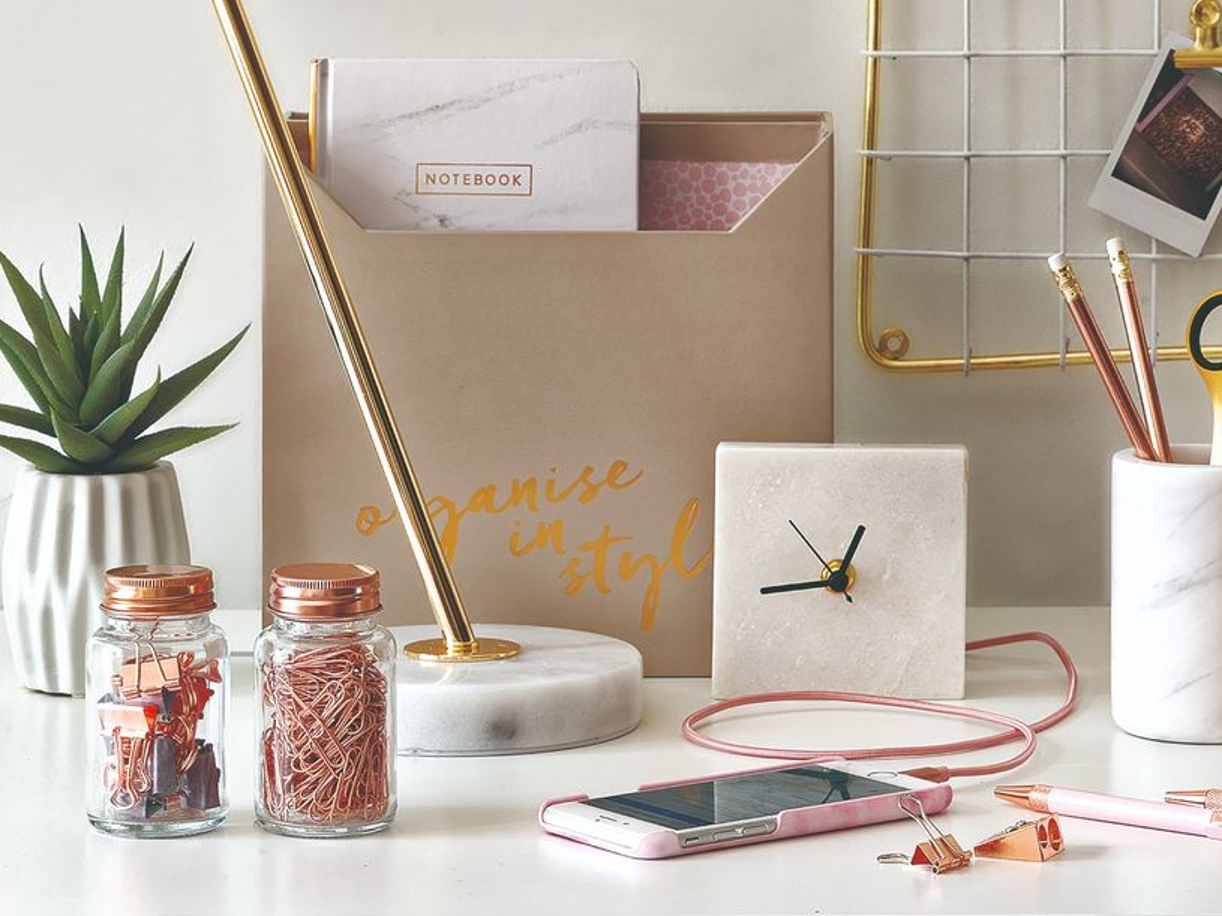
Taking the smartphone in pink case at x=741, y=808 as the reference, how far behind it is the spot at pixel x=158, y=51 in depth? About 36.3 cm.
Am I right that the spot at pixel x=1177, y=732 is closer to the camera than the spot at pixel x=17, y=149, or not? Yes.
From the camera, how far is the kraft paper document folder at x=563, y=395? About 109.6 cm.
